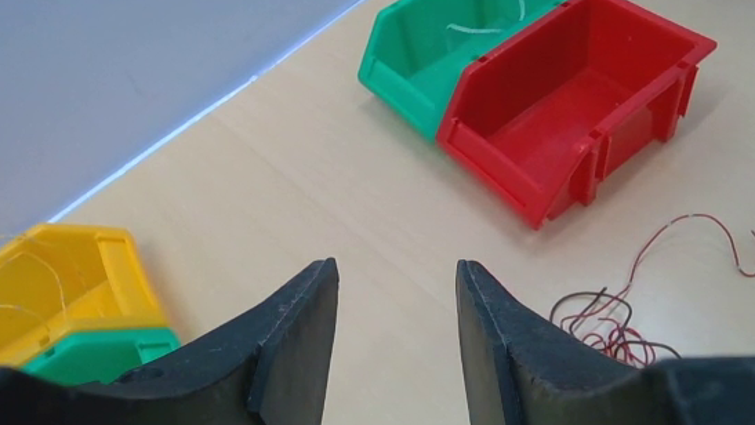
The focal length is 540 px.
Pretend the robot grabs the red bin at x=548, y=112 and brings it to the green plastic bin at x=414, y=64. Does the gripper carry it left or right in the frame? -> left
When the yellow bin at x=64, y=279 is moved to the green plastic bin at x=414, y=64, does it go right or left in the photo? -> right
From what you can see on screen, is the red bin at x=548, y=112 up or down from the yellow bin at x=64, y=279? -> up
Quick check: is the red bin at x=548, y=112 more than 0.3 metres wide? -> no
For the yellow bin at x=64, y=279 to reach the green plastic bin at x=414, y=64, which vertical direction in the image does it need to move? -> up
